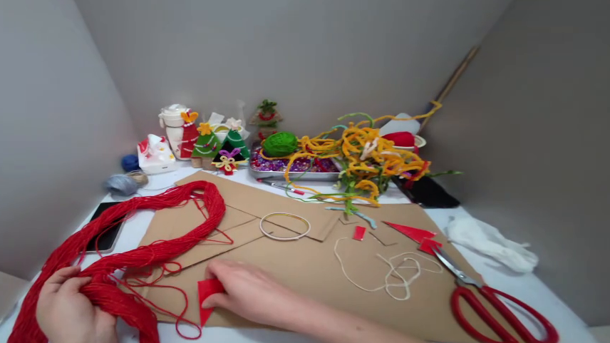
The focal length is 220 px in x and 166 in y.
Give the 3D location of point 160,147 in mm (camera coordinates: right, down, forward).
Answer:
(-367, -93, 516)

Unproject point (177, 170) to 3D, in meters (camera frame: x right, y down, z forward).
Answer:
(-0.342, -0.011, 0.552)

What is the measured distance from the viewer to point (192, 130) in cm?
52.9

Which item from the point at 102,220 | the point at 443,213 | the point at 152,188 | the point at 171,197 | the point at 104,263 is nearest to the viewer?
the point at 104,263

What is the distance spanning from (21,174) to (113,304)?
358 mm

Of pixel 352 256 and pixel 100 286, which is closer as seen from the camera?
pixel 100 286

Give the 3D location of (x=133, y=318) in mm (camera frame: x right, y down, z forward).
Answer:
(-182, 218, 174)

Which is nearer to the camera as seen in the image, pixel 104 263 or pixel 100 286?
pixel 100 286

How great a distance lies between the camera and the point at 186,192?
44.1 cm

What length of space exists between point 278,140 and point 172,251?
43.2cm

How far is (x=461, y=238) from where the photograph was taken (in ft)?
1.583

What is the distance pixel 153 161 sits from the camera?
1.646 ft

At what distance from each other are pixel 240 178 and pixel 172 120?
0.259 meters

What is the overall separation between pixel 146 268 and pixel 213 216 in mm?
164

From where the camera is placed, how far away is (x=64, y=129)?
33.8cm

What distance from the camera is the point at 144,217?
14.57 inches

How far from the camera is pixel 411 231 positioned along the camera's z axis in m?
0.470

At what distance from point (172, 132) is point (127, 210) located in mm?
304

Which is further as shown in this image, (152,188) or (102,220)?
(152,188)

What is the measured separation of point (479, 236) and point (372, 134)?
0.306 m

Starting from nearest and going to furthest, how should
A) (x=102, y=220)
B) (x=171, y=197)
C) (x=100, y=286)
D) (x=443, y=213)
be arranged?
(x=100, y=286), (x=102, y=220), (x=171, y=197), (x=443, y=213)

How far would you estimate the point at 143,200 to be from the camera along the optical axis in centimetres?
38.3

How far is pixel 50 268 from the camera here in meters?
0.223
